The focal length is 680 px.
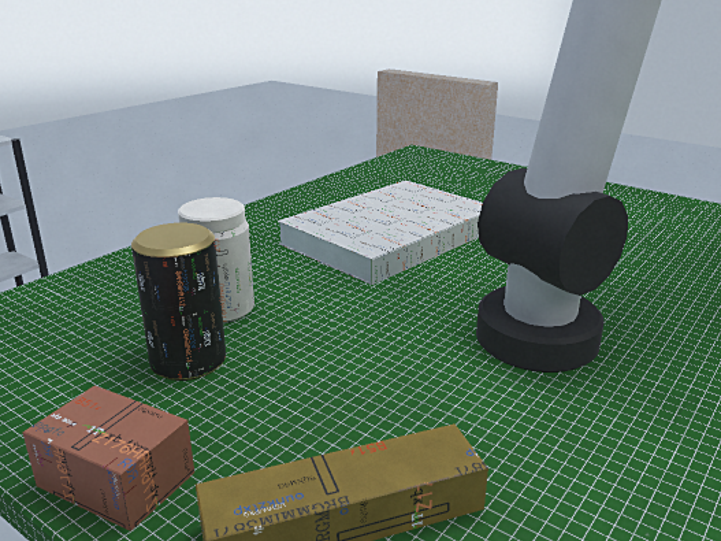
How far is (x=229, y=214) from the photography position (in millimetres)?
631

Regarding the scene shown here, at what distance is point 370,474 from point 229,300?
0.935ft

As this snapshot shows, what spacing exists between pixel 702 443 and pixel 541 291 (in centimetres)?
17.0

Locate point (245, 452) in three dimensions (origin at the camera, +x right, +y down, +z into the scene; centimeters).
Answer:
(-8.4, 13.3, 49.8)

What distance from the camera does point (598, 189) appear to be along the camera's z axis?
557mm

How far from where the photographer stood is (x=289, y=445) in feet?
1.656

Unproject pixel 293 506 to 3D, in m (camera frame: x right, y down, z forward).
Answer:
(-0.040, 0.139, 0.400)

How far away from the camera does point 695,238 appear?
874mm

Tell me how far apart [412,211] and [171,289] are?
0.407 metres

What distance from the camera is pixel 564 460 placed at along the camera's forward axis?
489 mm

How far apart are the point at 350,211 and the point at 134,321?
31.5 centimetres

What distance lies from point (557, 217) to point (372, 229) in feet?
1.016

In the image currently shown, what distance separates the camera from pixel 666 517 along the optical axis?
0.439 m

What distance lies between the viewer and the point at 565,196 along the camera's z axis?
1.807 ft

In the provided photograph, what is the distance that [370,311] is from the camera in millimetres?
694

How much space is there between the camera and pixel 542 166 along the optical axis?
1.832 ft

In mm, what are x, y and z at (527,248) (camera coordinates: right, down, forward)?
(139, -18, 562)

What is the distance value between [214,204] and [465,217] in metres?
0.339
